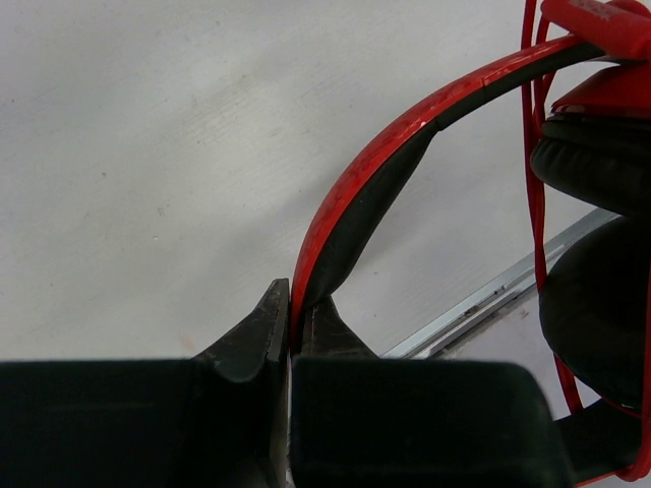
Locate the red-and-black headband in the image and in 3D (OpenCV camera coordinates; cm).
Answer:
(351,203), at (0.9, -1.2, 11.0)

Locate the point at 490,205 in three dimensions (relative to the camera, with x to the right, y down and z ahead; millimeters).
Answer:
(152, -37, 350)

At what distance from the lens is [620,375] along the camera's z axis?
0.123 metres

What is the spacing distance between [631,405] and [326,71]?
268mm

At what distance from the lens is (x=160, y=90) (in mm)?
276

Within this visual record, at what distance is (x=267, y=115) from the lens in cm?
29.5

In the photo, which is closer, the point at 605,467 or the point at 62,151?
the point at 605,467

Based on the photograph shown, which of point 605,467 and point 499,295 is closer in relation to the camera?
point 605,467

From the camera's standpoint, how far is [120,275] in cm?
29.3

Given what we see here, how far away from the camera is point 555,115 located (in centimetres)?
12.6

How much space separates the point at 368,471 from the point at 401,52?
0.331 metres

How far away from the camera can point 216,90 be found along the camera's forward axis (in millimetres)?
284

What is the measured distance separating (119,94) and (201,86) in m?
0.055

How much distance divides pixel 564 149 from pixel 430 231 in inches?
8.75

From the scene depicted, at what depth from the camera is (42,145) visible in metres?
0.266

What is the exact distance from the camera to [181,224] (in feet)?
0.972

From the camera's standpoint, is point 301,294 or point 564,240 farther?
point 564,240

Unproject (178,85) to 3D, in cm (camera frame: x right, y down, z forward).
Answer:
(-9.8, -11.4, 27.8)
